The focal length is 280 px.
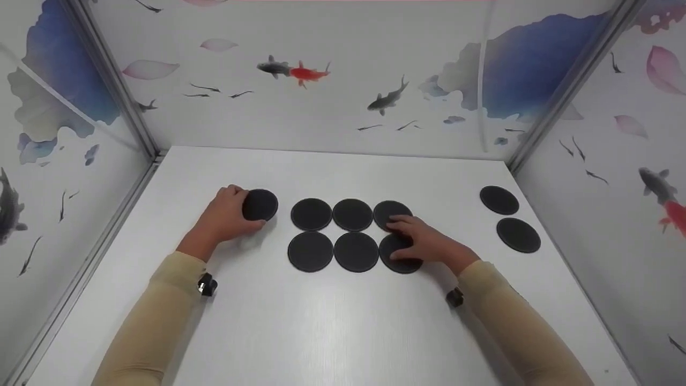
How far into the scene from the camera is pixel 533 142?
35.41 inches

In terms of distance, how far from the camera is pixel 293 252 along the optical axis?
683 mm

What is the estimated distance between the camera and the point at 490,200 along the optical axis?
0.838 metres

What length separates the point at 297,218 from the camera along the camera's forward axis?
2.466 ft

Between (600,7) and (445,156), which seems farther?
(445,156)

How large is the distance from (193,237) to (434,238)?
19.60 inches

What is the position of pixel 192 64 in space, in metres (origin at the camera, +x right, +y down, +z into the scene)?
(-0.376, -0.330, 0.735)

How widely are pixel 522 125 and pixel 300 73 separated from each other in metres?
0.698

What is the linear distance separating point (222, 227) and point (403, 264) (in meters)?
0.417

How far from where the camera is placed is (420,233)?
647mm

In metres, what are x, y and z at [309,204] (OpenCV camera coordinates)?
(-0.078, 0.033, 0.788)

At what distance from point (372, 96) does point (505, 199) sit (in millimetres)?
498

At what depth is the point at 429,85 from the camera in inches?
31.31

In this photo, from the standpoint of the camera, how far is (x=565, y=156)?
0.793m

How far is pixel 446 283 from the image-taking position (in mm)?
655

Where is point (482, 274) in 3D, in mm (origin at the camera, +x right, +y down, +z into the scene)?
(280, 159, 550)

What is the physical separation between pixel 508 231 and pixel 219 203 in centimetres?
73.6

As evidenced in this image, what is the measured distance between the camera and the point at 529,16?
667 mm

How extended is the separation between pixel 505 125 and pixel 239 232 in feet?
2.770
